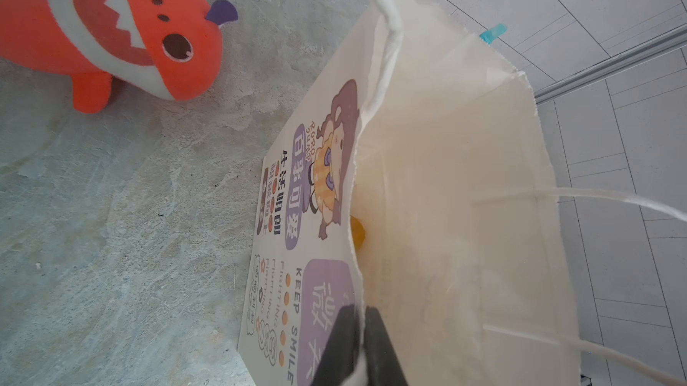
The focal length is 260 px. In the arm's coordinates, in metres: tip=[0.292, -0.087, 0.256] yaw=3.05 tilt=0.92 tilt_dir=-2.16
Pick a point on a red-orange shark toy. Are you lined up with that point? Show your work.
Red-orange shark toy: pixel (121, 18)
Spot straight below the gripper: (314, 301)
Offset right in the picture ≈ -0.129 m
Offset up in the picture ≈ 0.196 m
Picture right, in the arm's axes = (cos(yaw), sin(yaw)) = (cos(3.05), sin(3.05)) = (-0.996, 0.091)
Picture up, in the arm's axes = (-sin(yaw), cos(yaw)) = (-0.091, -0.996)
Move = offset right × picture right + offset up × picture up = -0.129 × (-0.996, 0.091) + 0.196 × (-0.091, -0.996) = (0.111, -0.207) m
New position = tip + move = (0.292, -0.087) + (0.111, -0.207) = (0.403, -0.294) m
Length of the move = √(0.111² + (-0.207)²) = 0.235 m
Lined up (within 0.02 m)? 0.235 ≥ 0.02, so no
